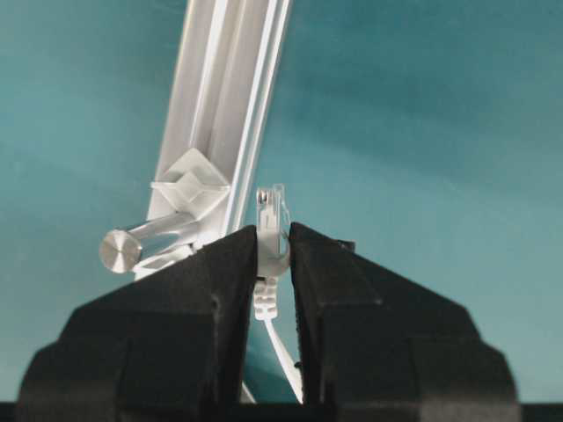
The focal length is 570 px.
distance from camera to the spot at (510,48) ... 20.8 cm
Distance (the spot at (436,390), the spot at (510,48)) ... 17.5 cm
depth at the spot at (421,358) ... 7.3 cm
proximity winner the spot at (286,136) vs the spot at (161,400) ... The spot at (161,400)
depth reading for the spot at (436,390) ... 6.9 cm
the spot at (30,410) range from camera ... 6.6 cm
distance from camera to the spot at (259,162) ... 22.8 cm
